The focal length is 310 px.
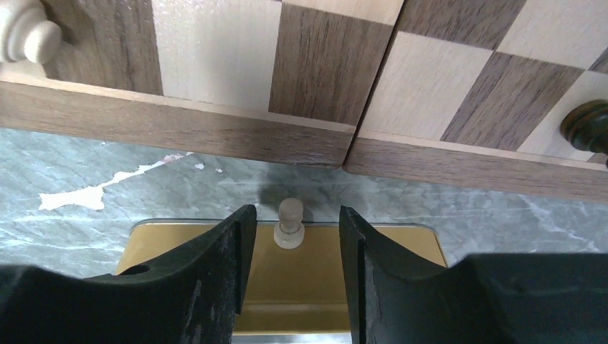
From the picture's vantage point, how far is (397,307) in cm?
5.1

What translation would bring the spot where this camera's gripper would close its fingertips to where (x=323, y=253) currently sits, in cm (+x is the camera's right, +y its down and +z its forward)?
(1.3, 2.4, 1.3)

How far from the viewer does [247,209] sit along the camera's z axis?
0.130 metres

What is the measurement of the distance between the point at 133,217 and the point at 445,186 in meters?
0.165

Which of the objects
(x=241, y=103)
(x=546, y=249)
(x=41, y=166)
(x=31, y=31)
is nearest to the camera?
(x=31, y=31)

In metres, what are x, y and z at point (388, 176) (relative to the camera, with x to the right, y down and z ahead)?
(0.029, 0.002, 0.114)

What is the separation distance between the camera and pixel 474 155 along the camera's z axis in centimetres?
10.8

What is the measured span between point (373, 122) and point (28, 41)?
86 mm

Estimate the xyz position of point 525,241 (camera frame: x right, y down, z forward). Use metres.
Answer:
(0.137, 0.045, 0.196)

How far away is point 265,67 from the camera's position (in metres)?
0.083

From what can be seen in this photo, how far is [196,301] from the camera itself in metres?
0.069

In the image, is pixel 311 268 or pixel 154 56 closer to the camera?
pixel 154 56

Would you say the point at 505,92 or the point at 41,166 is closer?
the point at 505,92

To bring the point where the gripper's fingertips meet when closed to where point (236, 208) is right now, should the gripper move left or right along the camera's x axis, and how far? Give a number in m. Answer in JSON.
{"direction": "left", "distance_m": 0.032}

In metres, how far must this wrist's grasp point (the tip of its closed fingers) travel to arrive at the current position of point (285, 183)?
0.014

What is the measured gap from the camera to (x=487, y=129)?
100 millimetres

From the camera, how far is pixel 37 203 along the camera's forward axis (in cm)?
15.6

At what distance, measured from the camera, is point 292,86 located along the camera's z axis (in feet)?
0.285

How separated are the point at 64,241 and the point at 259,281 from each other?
0.402ft

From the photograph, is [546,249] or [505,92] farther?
[546,249]

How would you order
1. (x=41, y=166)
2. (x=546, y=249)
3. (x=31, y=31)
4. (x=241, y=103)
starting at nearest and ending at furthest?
(x=31, y=31) → (x=241, y=103) → (x=41, y=166) → (x=546, y=249)

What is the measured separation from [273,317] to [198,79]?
10.6cm

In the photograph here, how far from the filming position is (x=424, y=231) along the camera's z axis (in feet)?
0.584

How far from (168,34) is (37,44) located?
0.026m

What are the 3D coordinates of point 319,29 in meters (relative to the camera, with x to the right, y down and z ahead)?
(0.002, -0.035, 0.076)

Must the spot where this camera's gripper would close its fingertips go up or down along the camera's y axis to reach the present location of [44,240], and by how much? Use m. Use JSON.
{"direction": "down", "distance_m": 0.022}

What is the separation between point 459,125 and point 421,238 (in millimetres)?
95
